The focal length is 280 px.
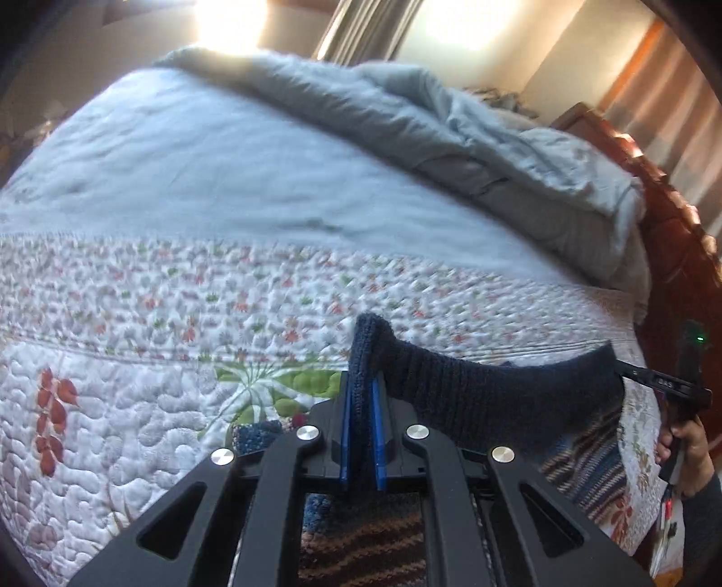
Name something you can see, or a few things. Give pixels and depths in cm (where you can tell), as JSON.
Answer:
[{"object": "small knitted garment", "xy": [488, 389]}, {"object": "pale blue sheet", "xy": [203, 172], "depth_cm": 34.9}, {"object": "bunched grey-blue duvet", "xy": [497, 149], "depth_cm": 48.9}, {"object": "flowered quilt", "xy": [158, 407], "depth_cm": 16.9}]

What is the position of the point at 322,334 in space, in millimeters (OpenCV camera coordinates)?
(-37, 27, 270)

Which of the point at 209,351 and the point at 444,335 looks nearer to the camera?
the point at 209,351

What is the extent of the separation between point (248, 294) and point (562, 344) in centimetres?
49.7

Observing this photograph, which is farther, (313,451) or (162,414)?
(162,414)

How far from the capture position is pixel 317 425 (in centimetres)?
8.4

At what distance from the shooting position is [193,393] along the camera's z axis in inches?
7.44

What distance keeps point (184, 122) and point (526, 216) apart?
801 millimetres

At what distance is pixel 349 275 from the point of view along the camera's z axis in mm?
329

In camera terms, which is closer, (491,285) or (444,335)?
(444,335)

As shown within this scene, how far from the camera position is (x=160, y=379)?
0.182 m

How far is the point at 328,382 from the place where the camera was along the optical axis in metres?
0.242

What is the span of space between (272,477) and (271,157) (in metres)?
0.499

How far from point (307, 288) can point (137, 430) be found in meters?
0.224

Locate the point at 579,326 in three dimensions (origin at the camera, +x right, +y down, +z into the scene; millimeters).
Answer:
(457, 41, 444)

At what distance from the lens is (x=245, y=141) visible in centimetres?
42.8

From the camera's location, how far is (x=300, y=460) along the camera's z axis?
0.218ft

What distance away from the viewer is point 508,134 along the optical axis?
537mm
